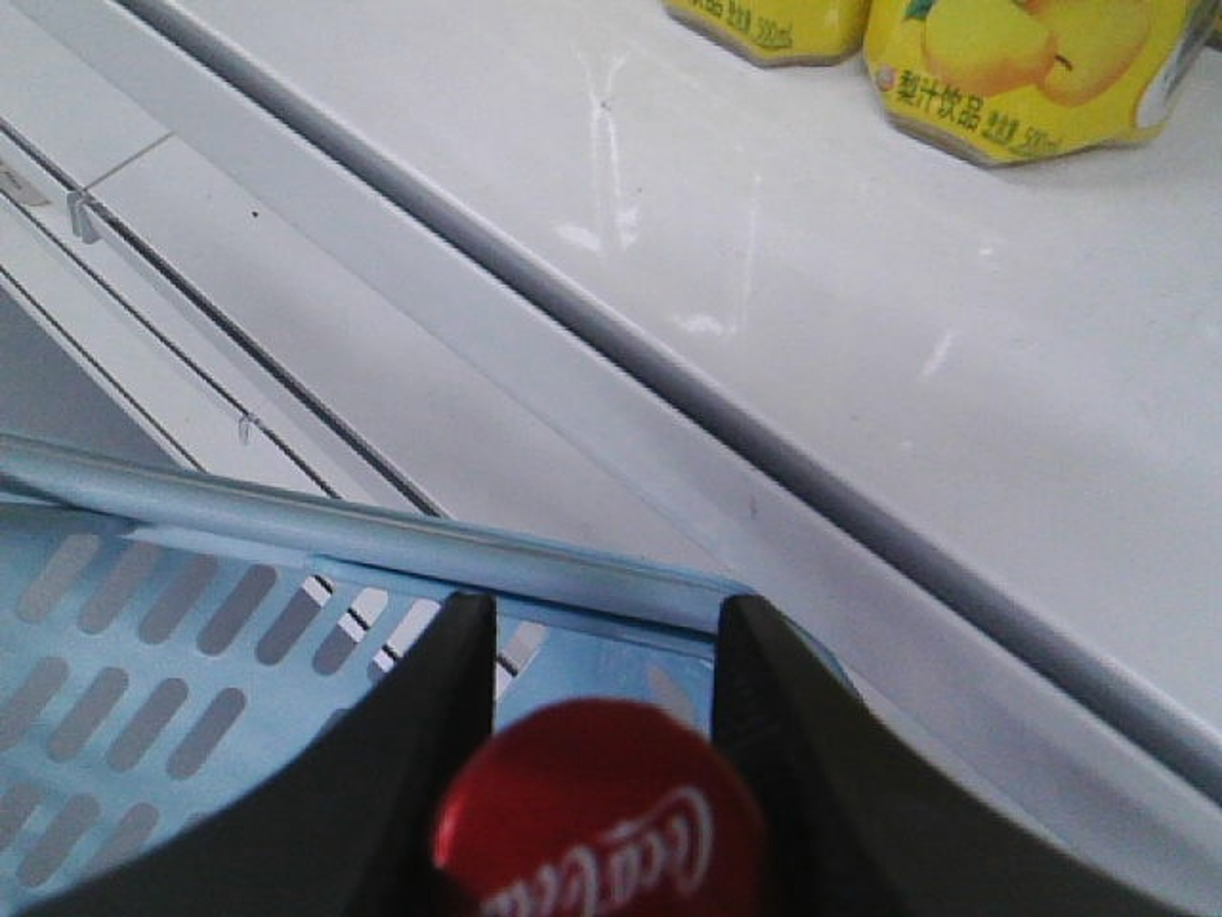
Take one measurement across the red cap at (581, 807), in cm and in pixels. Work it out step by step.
True size ~ 2.5 cm
Edges: (442, 807), (755, 807)
Size in pixels = 755 - 442 = 313 px
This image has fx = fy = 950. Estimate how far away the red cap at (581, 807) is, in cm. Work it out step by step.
Depth = focal length * true size / size in pixels = 950 * 2.5 / 313 = 7.6 cm
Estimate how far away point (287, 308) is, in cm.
60.1
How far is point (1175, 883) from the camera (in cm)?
16.9
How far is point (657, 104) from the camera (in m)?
0.241
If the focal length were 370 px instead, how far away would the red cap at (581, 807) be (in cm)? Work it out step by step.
Depth = focal length * true size / size in pixels = 370 * 2.5 / 313 = 3.0 cm
